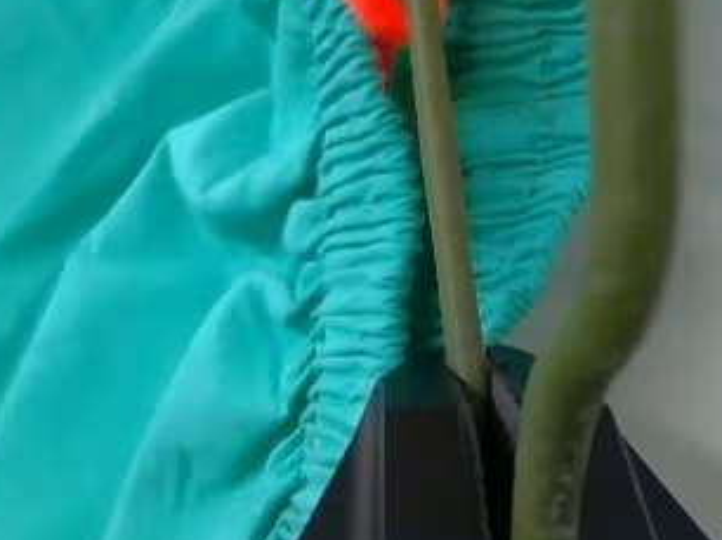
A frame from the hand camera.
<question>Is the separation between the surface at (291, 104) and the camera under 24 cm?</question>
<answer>Yes</answer>
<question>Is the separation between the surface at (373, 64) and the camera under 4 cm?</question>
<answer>No</answer>
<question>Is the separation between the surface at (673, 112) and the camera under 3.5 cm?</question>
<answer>No</answer>
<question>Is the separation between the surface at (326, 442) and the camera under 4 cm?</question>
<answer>No</answer>
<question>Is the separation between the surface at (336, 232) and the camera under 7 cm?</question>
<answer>No</answer>
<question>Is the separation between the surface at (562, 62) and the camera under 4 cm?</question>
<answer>No</answer>
